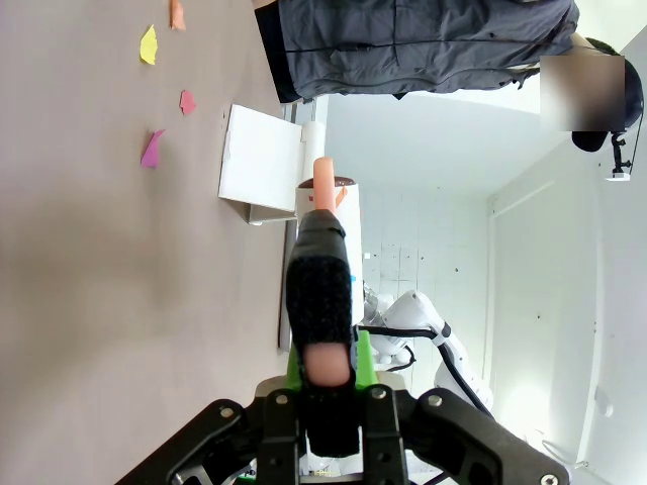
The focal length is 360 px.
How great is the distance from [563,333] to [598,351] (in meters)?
0.446

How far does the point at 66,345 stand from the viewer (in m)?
0.137

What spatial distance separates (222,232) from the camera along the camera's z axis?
368 mm

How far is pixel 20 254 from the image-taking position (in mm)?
108

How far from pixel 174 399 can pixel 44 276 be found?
0.169m

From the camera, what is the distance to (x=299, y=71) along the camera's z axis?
0.627 metres

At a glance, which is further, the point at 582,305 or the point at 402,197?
the point at 402,197

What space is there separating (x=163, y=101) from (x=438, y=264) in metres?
3.968

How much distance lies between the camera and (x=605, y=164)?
2.080 meters

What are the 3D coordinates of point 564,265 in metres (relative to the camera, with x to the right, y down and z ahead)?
(1.911, 0.033, 2.573)

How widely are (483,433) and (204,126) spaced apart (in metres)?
0.303

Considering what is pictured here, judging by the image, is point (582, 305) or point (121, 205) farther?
point (582, 305)

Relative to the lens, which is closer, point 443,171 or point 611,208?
point 611,208

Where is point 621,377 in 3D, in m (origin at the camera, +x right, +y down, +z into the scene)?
(1.911, 0.765, 1.777)

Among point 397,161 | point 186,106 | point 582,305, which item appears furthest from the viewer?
point 397,161

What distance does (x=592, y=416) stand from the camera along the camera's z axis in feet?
6.447

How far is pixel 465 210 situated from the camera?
3956 mm

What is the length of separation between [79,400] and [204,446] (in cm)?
11.3

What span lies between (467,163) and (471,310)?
5.307ft

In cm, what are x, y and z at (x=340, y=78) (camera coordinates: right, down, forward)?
(1.7, -34.7, 63.4)

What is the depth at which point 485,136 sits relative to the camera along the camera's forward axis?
291.5 centimetres

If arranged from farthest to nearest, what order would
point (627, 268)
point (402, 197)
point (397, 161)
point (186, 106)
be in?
point (402, 197)
point (397, 161)
point (627, 268)
point (186, 106)

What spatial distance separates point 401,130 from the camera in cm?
304.6
